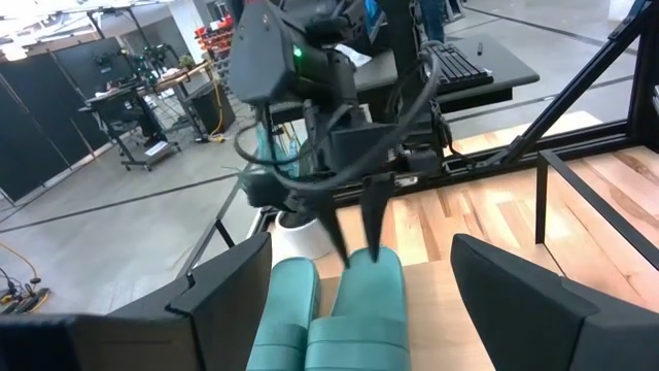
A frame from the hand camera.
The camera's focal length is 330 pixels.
Is the point at (205, 135) nearer to the point the photo was taken from than the point at (94, 328)?
=> no
Could you work out the distance between the point at (117, 280) and the point at (336, 79), in meters?
=> ~2.36 m
Depth reading at the point at (200, 141), in meters?
=> ~4.10 m
Please tell me the depth of the point at (1, 164) as seen from the camera. Measure in meters.
=> ~3.53 m
Estimate, in the real 3D scene, the distance from the point at (94, 328) to the point at (200, 141). Measure in meters.
=> ~4.41 m
distance from camera to the point at (29, 76), in meters?
=> ~3.59 m
Tell me how far into the scene the point at (117, 280) sits, measured from the camera. Measure in meters.
=> ~2.10 m
